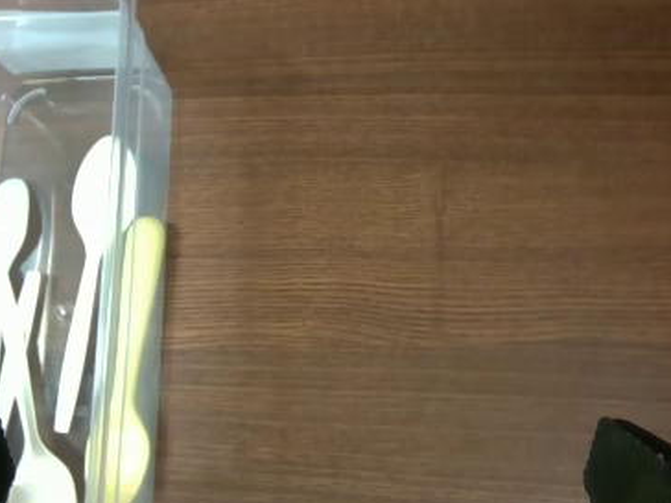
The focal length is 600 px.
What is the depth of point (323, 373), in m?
0.33
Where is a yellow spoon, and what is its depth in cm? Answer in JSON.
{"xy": [128, 441], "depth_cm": 31.6}
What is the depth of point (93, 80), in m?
0.38
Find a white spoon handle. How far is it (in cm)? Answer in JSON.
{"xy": [83, 306], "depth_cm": 34.6}
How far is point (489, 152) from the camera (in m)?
0.35
